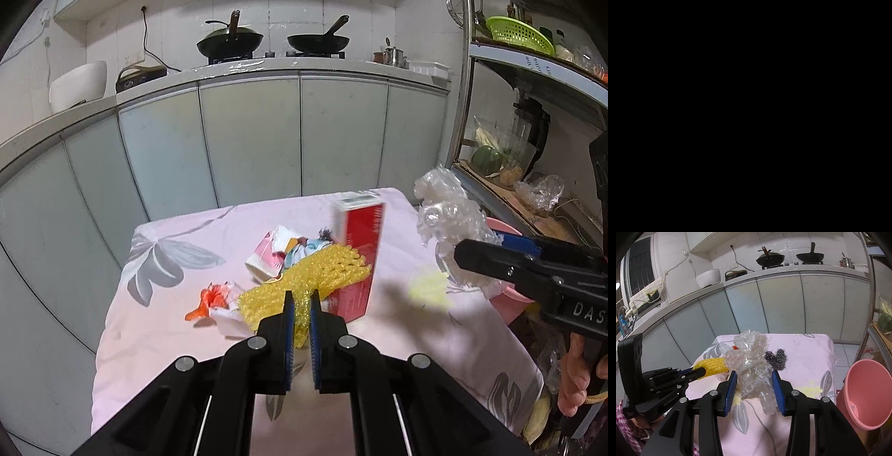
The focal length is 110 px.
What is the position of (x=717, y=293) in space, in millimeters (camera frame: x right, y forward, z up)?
(-372, 938, 531)

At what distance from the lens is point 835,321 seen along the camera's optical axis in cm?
75.5

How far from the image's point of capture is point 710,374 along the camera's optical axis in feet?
0.606

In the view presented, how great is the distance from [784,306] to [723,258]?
136.6 centimetres

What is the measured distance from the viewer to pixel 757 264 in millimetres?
1181

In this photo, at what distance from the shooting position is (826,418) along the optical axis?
0.043m

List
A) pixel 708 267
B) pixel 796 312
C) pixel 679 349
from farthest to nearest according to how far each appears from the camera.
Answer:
1. pixel 708 267
2. pixel 796 312
3. pixel 679 349

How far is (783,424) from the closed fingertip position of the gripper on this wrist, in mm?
145

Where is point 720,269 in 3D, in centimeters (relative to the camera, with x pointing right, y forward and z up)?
(-57.6, 140.2, 130.2)

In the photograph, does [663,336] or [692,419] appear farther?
[663,336]

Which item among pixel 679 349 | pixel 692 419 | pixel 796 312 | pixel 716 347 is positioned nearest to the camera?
pixel 692 419

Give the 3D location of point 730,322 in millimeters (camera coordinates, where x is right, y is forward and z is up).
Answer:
(-270, 1165, 270)

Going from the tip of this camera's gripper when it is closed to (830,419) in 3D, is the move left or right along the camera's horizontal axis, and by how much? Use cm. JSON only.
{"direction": "right", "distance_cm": 4.7}

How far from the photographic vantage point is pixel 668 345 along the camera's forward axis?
1.849ft

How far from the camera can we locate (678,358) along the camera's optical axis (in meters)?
0.645

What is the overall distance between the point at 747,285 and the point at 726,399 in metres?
1.046

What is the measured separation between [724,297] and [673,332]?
669 millimetres

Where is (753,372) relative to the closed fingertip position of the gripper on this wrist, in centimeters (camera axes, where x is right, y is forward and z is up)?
(-0.2, -1.9, 0.9)

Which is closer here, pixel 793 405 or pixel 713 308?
pixel 793 405

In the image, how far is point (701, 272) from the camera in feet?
4.048

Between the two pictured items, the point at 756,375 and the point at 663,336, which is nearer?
the point at 756,375

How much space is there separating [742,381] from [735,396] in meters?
0.182

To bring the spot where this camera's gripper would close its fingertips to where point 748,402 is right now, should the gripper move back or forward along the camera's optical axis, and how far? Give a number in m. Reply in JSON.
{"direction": "forward", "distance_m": 0.105}

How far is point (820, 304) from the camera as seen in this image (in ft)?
2.430

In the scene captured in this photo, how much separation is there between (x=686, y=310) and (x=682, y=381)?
2.514 feet

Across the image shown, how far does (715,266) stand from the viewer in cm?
138.7

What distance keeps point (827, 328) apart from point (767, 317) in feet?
2.049
